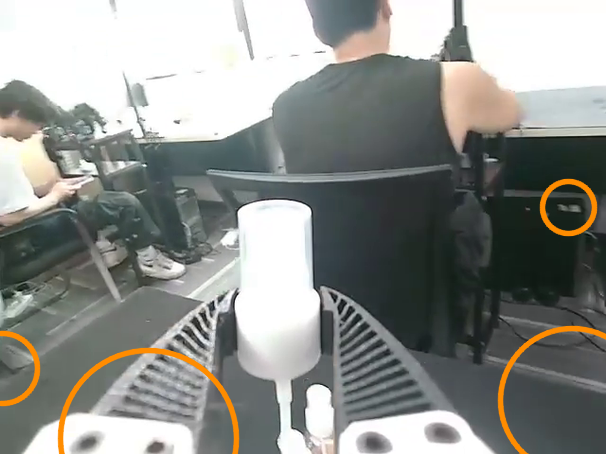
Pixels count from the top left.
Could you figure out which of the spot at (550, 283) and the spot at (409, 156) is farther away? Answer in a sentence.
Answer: Of the two, the spot at (550, 283) and the spot at (409, 156), the farther is the spot at (550, 283).
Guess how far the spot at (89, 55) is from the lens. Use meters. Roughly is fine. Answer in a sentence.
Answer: Seen from the camera, the spot at (89, 55) lies at a depth of 2.7 m.
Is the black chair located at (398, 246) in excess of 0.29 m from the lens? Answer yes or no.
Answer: yes
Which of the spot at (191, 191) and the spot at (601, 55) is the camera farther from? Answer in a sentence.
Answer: Of the spot at (191, 191) and the spot at (601, 55), the more distant from the viewpoint is the spot at (191, 191).
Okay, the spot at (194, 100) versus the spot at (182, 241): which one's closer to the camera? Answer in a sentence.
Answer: Between the spot at (194, 100) and the spot at (182, 241), the one more in the foreground is the spot at (182, 241).
